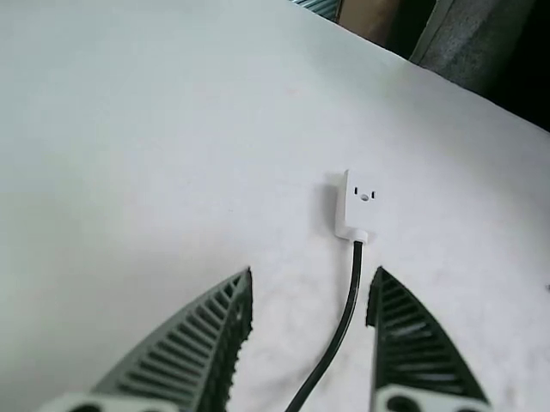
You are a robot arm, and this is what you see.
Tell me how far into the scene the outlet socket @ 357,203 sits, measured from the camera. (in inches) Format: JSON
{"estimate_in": 9.6}

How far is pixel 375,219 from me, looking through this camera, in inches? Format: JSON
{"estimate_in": 9.5}

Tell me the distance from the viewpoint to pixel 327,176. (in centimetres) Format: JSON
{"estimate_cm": 26.1}

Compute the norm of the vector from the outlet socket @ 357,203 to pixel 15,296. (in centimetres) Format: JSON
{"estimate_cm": 19.1}

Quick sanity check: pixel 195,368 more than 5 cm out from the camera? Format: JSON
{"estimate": true}

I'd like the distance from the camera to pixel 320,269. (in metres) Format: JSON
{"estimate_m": 0.222}

